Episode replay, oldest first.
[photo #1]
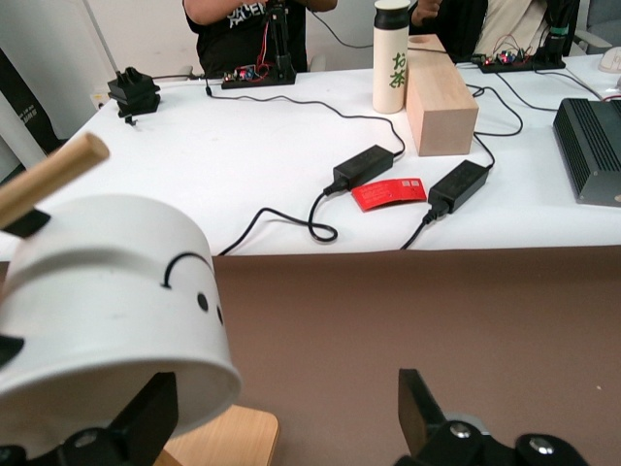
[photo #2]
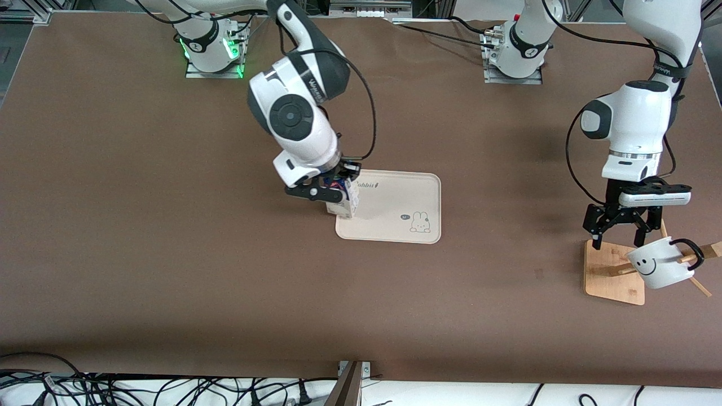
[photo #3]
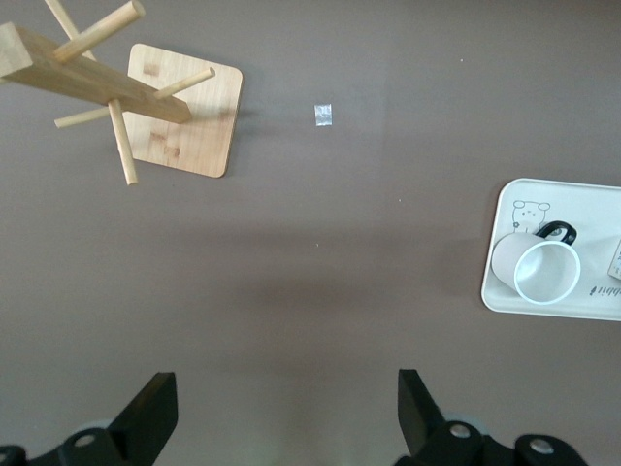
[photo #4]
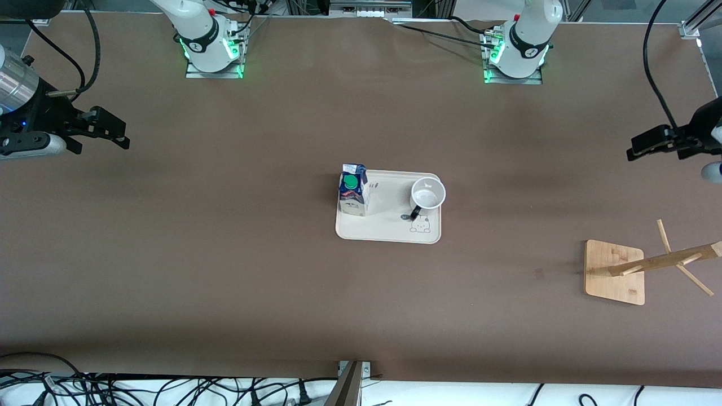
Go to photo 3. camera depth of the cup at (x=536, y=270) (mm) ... 615
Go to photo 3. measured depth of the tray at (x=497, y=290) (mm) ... 619
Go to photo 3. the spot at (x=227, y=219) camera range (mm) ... 589
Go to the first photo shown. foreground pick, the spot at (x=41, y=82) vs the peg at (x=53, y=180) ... peg at (x=53, y=180)
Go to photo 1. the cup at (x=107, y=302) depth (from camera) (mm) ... 129
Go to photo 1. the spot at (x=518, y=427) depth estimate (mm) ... 351
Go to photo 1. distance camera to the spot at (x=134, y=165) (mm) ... 750
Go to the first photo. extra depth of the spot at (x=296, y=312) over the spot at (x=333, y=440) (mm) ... 109
